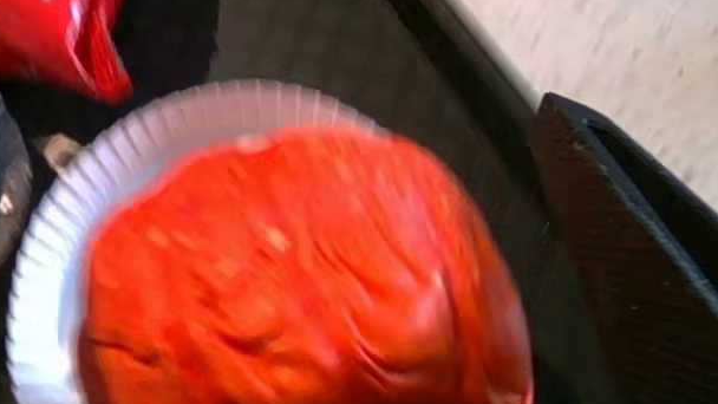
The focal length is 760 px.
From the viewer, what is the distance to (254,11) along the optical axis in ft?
0.767

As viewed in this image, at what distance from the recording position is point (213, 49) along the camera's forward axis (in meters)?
0.228

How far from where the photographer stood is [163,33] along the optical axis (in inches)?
9.07

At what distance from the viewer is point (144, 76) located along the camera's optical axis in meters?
0.224

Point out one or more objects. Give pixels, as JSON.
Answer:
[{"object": "white paper cup", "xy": [45, 278]}]

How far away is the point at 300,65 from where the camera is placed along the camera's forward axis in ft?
0.739

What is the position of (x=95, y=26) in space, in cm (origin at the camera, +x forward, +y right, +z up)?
(19.3, -7.0, 4.7)

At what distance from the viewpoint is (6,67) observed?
197 mm

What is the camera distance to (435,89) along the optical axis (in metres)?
0.223

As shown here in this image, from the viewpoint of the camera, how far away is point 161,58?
22.7 centimetres
